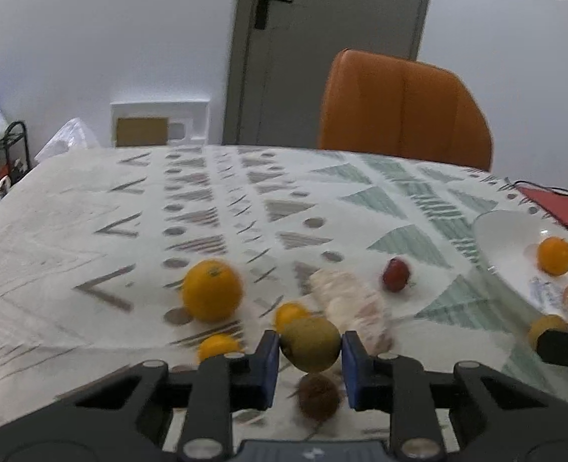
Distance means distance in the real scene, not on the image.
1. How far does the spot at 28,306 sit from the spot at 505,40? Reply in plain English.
Approximately 146.9 cm.
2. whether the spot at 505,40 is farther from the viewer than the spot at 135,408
Yes
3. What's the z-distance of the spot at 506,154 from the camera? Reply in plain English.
Maybe 110.6 cm.
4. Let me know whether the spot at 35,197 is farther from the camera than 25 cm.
Yes
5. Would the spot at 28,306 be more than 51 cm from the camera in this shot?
No
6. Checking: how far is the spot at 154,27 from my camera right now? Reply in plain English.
136.8 cm from the camera.
